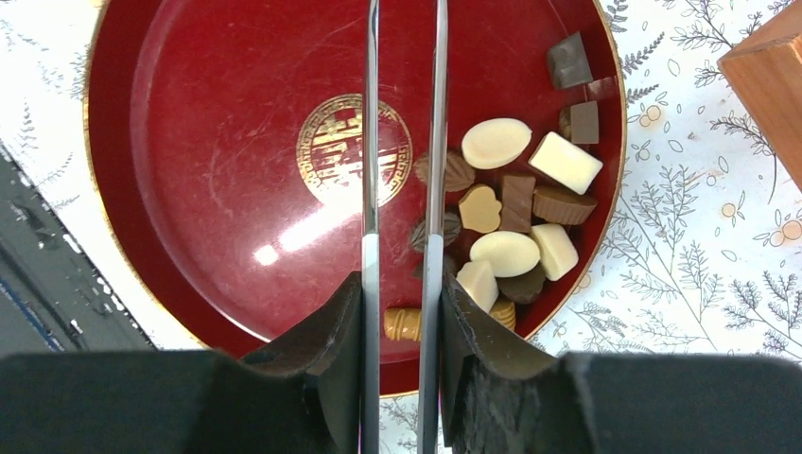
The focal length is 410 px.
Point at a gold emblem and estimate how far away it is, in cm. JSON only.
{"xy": [329, 137], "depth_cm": 24.8}
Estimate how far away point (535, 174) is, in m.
0.241
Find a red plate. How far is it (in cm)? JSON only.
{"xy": [224, 120], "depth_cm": 24.9}
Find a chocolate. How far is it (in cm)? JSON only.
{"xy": [516, 183], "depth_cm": 23.4}
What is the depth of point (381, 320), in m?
0.275
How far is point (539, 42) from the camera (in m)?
0.231
